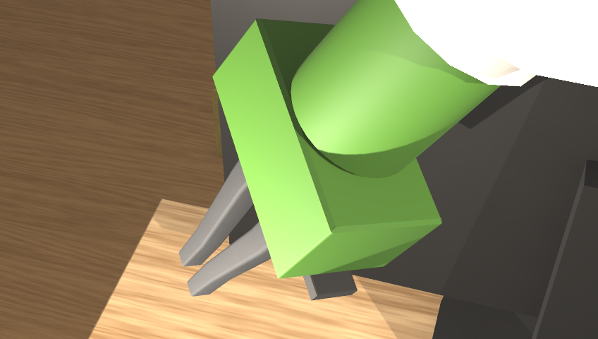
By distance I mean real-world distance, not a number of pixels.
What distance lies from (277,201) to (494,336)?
52.7 cm

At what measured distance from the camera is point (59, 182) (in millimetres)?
2103

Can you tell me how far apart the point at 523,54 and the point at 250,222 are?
20.58 inches

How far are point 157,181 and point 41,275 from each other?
1.129 feet

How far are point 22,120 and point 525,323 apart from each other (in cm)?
167.0

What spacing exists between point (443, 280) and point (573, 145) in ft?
0.610

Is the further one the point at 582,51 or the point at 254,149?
the point at 254,149

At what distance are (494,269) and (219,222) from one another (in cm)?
33.7

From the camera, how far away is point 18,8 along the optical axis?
2.587 m

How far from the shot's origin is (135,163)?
214.7cm

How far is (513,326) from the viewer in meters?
0.861

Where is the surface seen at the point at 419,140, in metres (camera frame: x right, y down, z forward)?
(0.046, -0.011, 0.352)

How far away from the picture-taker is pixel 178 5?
2601 millimetres

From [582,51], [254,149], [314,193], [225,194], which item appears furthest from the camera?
[225,194]

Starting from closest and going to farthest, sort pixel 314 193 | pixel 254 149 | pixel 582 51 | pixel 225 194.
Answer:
pixel 582 51
pixel 314 193
pixel 254 149
pixel 225 194

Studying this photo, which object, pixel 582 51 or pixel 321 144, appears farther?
pixel 321 144

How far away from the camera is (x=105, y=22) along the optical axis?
254.3 cm

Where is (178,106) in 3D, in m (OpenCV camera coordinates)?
(-0.301, -0.157, 2.292)

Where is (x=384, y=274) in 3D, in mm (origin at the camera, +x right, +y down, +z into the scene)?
(72, 88, 779)

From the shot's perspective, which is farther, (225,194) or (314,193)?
(225,194)

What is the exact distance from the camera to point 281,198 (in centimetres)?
37.9

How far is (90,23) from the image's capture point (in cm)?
253.8

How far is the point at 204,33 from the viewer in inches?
98.69
